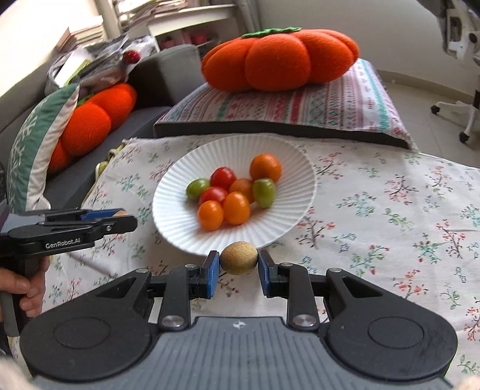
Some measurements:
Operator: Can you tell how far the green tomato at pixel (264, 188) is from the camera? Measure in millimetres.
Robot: 259 millimetres
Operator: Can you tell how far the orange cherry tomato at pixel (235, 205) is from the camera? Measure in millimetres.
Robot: 254 millimetres
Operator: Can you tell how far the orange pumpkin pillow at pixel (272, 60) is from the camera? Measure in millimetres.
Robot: 324 millimetres
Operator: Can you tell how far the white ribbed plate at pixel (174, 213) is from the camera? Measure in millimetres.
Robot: 280 millimetres
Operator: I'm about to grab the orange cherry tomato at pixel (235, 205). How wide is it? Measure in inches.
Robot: 1.2 inches
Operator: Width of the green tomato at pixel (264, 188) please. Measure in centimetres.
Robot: 2.7 centimetres
